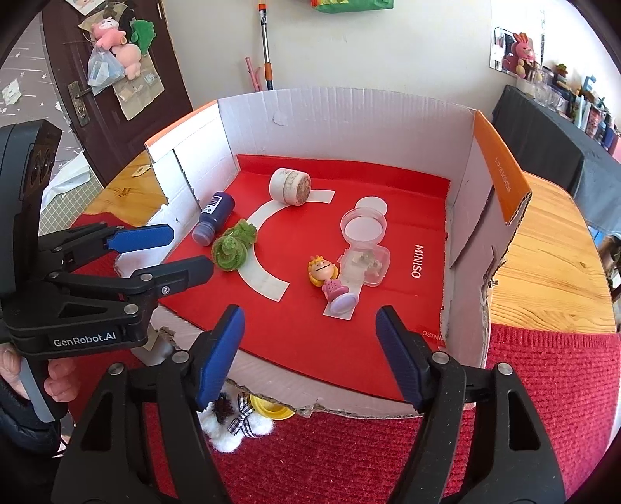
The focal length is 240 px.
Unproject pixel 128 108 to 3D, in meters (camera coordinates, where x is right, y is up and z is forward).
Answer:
(-0.985, 0.759, 0.865)

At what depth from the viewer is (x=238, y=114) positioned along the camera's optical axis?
240mm

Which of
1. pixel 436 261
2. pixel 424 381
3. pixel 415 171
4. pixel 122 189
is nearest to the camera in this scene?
pixel 424 381

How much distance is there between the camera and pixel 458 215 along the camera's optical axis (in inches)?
7.45

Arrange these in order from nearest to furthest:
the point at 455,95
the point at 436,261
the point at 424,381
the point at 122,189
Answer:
the point at 424,381
the point at 436,261
the point at 122,189
the point at 455,95

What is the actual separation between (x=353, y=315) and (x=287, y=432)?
0.094m

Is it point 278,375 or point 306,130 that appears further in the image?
point 306,130

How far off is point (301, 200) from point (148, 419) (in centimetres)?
25.1

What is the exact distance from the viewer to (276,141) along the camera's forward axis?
0.838 feet

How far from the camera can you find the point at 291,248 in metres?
0.212

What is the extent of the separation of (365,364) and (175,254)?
0.207 m

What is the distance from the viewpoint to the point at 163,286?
0.111m

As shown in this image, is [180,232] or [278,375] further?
[180,232]

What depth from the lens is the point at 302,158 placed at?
0.855 ft

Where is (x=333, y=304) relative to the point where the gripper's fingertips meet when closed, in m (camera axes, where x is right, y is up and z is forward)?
(0.015, -0.001, 0.024)

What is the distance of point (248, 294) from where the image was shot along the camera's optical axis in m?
0.185

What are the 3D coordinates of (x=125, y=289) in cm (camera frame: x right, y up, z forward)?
(-8.9, -2.0, 9.0)

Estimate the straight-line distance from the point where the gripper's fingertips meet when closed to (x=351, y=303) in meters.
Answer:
0.041

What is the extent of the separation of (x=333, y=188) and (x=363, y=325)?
15.5 cm

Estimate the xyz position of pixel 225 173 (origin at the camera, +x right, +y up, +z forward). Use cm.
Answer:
(-10.6, 9.4, 28.3)

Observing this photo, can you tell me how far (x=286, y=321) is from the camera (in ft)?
0.546

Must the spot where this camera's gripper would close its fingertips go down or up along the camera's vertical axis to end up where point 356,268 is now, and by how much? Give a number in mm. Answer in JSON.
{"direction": "up", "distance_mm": 21}

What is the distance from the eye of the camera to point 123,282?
0.092m

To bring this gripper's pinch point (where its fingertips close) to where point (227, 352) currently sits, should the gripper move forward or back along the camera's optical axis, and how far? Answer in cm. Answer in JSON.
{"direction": "back", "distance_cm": 4.2}

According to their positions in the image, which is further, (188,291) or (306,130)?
(306,130)

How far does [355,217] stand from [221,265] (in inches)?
5.04

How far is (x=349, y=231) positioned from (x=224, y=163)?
181 mm
